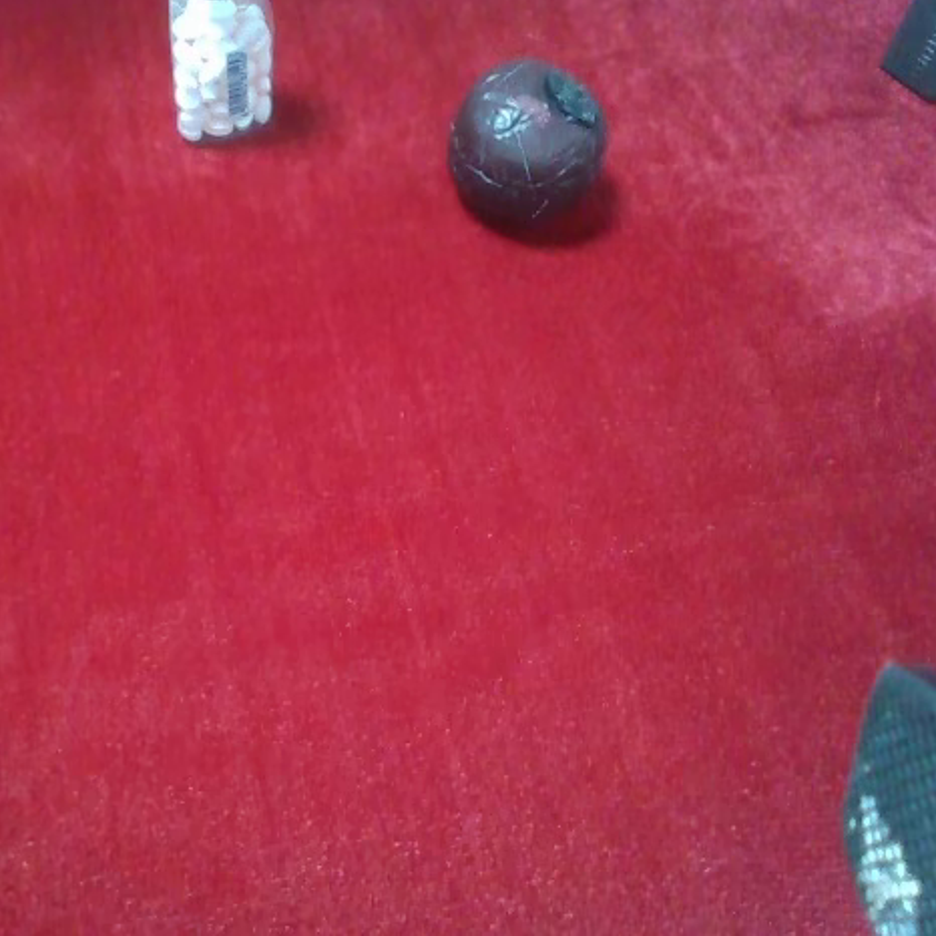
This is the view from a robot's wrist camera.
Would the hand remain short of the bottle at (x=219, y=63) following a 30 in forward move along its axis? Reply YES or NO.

NO

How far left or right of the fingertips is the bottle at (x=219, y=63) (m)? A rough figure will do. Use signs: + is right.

-0.03

